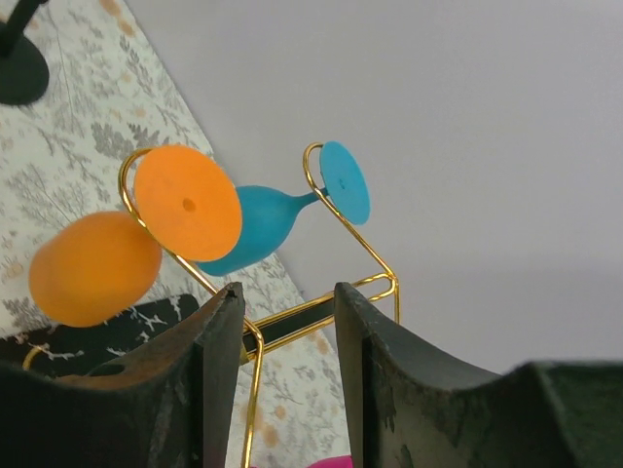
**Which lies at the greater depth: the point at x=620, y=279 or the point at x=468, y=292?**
the point at x=468, y=292

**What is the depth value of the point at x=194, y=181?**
about 25.9 centimeters

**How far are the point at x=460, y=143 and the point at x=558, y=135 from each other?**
about 10.9 centimeters

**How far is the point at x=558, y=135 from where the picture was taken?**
about 51.5 centimeters

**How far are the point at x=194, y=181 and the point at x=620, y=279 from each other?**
about 55.3 centimeters

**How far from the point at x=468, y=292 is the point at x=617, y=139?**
about 26.4 centimeters

